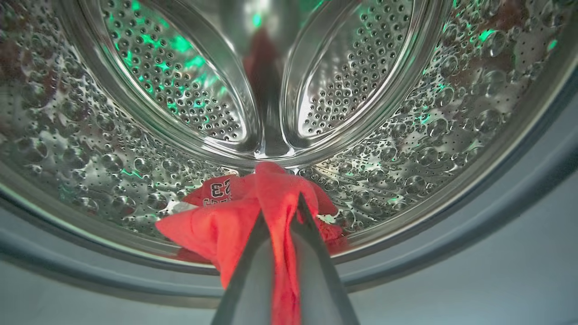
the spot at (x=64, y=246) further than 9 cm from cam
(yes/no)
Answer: Yes
